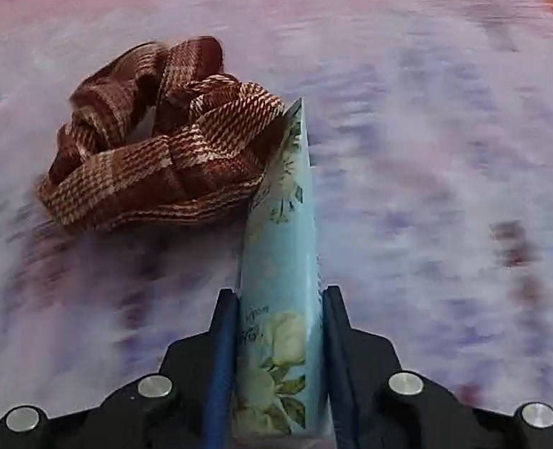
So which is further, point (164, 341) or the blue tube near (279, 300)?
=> Point (164, 341)
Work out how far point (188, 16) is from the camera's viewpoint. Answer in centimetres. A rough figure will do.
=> 25 cm
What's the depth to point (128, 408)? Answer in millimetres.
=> 70 mm
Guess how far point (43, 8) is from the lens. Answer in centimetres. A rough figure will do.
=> 29 cm
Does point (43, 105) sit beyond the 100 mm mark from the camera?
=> Yes
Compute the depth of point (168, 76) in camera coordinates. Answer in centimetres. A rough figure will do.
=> 15 cm
